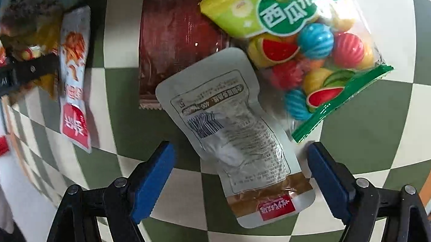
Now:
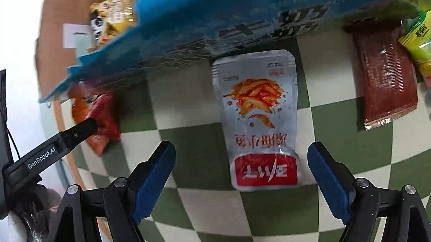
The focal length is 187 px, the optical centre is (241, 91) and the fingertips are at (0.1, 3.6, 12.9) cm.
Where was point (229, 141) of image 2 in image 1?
[59, 86]
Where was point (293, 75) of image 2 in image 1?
[87, 31]
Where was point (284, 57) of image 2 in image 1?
[88, 13]
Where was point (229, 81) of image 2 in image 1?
[63, 32]
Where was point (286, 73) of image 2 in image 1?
[86, 29]
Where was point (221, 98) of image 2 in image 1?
[60, 46]
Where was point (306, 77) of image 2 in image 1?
[104, 35]
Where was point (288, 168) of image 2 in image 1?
[82, 125]
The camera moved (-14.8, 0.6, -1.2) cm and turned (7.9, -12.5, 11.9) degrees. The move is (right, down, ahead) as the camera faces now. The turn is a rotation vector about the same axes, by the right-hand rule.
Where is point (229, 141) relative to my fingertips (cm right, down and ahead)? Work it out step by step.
Match in image 1: (59, 86)
Lens distortion: too large to triangulate
Depth ≈ 17.0 cm
Right of the camera = (x − centre x) × depth / focal length = (229 − 241) × 17.0 / 187 = -1.1 cm
Down from the camera = (y − centre y) × depth / focal length = (141 − 91) × 17.0 / 187 = 4.5 cm
Offset = (right, down, depth) − fingertips = (-1.1, 4.5, 17.0) − (0.1, 3.6, 12.9) = (-1.2, 0.9, 4.1) cm
Between the fingers? no
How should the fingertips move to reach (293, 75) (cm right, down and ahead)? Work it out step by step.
Match in image 1: (87, 31)
Lens distortion: too large to triangulate
Depth ≈ 15.0 cm
Right of the camera ≈ 4.3 cm
Down from the camera ≈ -1.4 cm
Offset = (right, down, depth) − fingertips = (4.3, -1.4, 15.0) − (0.1, 3.6, 12.9) = (4.2, -5.0, 2.1) cm
Between the fingers? no
